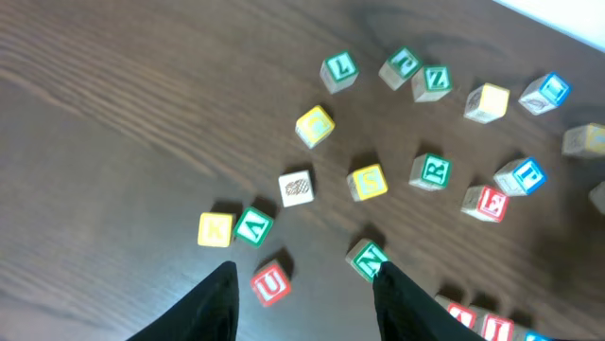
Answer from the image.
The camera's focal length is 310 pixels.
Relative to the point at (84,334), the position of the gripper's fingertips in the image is higher.
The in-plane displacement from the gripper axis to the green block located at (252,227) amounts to 0.050 meters to the left and 0.111 meters down.
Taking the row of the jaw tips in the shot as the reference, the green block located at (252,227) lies above it.
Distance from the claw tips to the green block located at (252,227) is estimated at 0.213 meters.
